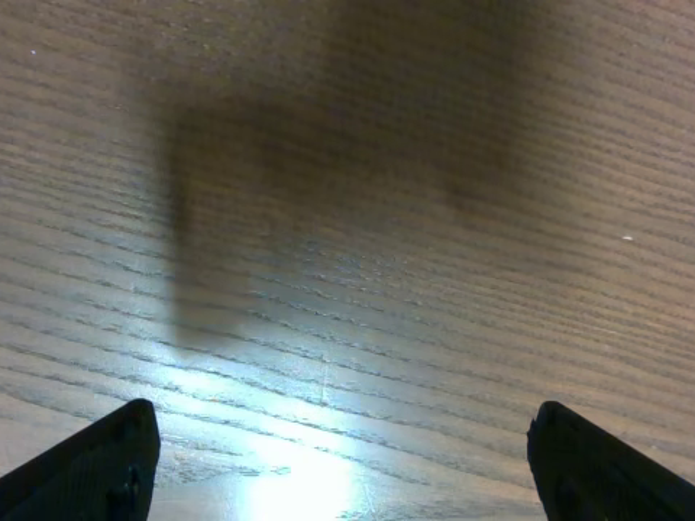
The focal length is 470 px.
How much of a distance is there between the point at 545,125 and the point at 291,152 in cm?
7.6

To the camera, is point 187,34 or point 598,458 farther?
point 187,34

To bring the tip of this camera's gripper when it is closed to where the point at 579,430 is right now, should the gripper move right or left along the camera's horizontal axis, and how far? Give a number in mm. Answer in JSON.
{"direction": "right", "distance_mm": 41}

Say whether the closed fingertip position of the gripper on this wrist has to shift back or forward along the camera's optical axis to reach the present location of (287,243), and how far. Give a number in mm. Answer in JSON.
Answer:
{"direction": "forward", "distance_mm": 44}

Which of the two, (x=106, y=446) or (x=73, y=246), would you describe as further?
(x=73, y=246)

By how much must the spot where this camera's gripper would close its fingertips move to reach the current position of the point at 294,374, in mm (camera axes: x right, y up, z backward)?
(-14, -2, -53)

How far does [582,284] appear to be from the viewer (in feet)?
0.504

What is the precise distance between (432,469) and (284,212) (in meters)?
0.101

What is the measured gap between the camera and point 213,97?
0.129 metres

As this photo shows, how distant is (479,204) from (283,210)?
60mm

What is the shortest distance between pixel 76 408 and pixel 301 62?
12.3 centimetres

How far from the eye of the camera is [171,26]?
124 millimetres

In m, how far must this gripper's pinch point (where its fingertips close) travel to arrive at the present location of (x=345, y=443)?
0.065

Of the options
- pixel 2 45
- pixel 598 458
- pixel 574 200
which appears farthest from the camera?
pixel 574 200

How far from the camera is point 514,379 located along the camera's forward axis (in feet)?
0.517

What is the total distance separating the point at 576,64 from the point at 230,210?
4.34 inches

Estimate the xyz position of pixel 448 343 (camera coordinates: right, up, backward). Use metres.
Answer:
(0.032, -0.027, -0.152)

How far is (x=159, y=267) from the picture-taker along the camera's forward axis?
0.447ft

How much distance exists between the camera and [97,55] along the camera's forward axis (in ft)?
0.403

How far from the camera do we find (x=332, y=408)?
152mm

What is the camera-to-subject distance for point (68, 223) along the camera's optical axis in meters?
0.131

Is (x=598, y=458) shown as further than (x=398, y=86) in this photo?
No

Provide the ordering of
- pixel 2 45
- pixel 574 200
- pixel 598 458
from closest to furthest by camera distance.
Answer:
1. pixel 598 458
2. pixel 2 45
3. pixel 574 200

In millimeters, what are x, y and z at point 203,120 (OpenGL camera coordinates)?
(-40, 39, -130)

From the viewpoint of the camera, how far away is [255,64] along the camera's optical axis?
5.05 inches

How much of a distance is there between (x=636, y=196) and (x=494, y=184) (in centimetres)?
4.8

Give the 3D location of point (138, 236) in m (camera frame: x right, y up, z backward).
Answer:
(-0.060, 0.007, -0.134)
